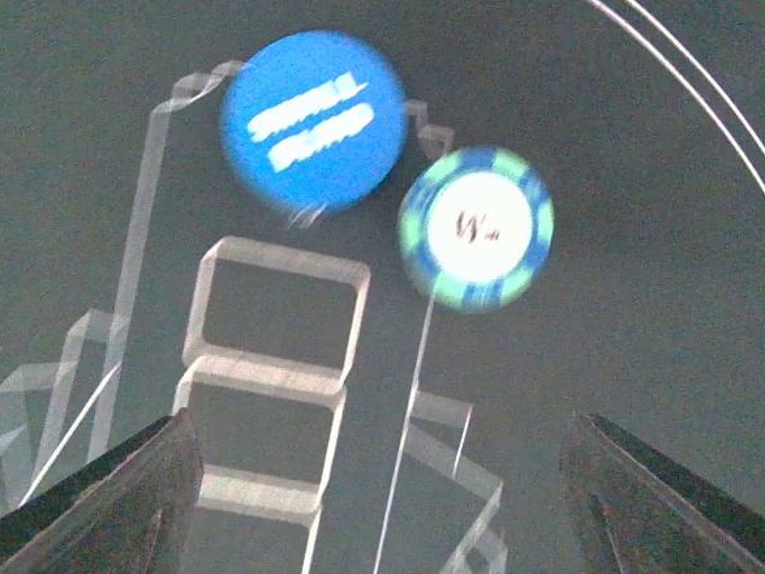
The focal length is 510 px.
If the photo is trimmed a little at a time from the bottom, which of the blue round button at (313, 120) or the teal striped chip at (476, 226) gets cut off first?
(A) the teal striped chip
(B) the blue round button

A

To put the teal striped chip at (476, 226) on the opposite side of the blue round button at (313, 120) in the camera's view, should it be moved right or left?
(A) left
(B) right

A

If a robot mixed up left and right and fetched what it thought was the right one of the blue round button at (313, 120) and the teal striped chip at (476, 226) in this image, which would it bring, the blue round button at (313, 120) or the teal striped chip at (476, 226)?
(A) the blue round button
(B) the teal striped chip

A

If the image is covered over from the bottom upward, is the teal striped chip at (476, 226) hidden before the blue round button at (313, 120)?
(A) yes
(B) no

A

